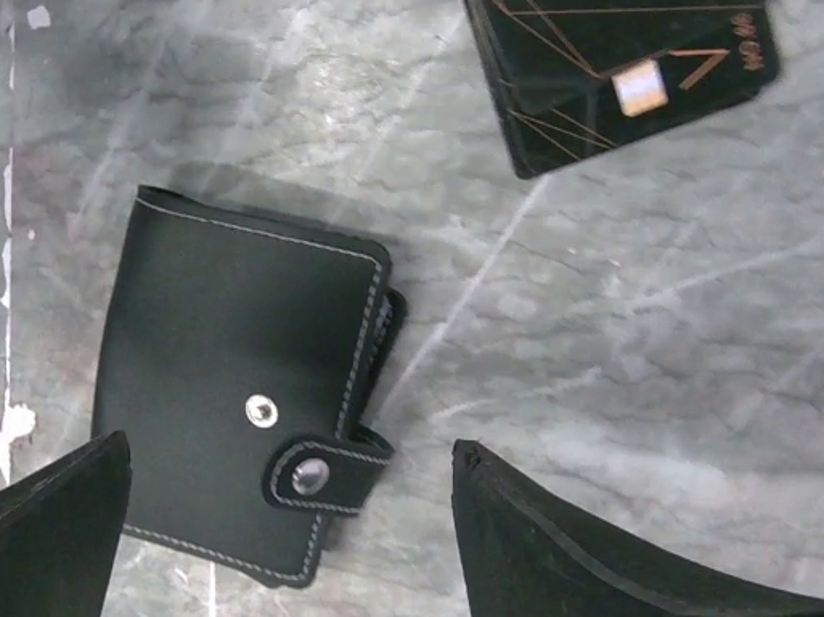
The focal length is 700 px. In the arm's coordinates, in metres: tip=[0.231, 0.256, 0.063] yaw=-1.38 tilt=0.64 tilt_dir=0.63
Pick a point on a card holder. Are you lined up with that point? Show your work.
Card holder: at (256, 314)
Going straight down, the gripper lands at: (336, 393)
Gap right in the image ≈ -0.022 m
Gap up in the image ≈ 0.020 m
Image right, in the arm's axes = (cos(yaw), sin(yaw)) = (cos(-1.38), sin(-1.38)) = (0.190, -0.982)
Image up, in the arm's axes = (-sin(yaw), cos(yaw)) = (0.982, 0.190)
Move = gap right × image right + gap up × image up = -0.022 × (0.190, -0.982) + 0.020 × (0.982, 0.190) = (0.015, 0.025) m
Target = tip + move = (0.231, 0.256) + (0.015, 0.025) = (0.246, 0.281) m
Distance to move = √(0.015² + 0.025²) = 0.029 m
Lined up (within 0.02 m)? 0.029 ≥ 0.02, so no
